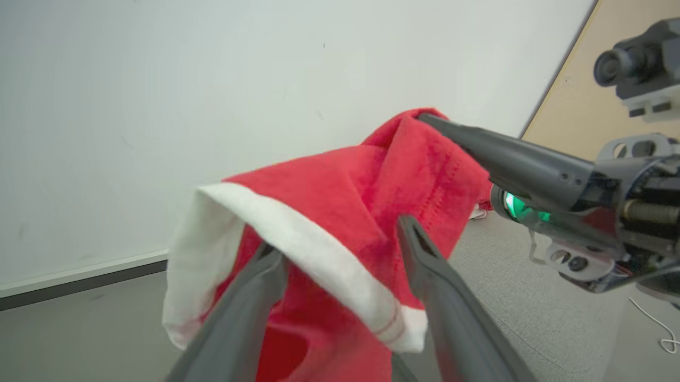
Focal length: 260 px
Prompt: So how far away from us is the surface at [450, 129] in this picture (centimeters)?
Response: 13.2 cm.

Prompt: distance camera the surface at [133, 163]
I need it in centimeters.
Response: 52.5 cm.

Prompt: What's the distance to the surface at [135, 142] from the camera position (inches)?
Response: 20.0 in.

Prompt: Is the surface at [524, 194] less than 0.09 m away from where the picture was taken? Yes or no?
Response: No.

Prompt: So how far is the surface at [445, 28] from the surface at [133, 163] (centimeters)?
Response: 92.6 cm.

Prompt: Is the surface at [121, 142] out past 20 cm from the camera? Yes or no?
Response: Yes.

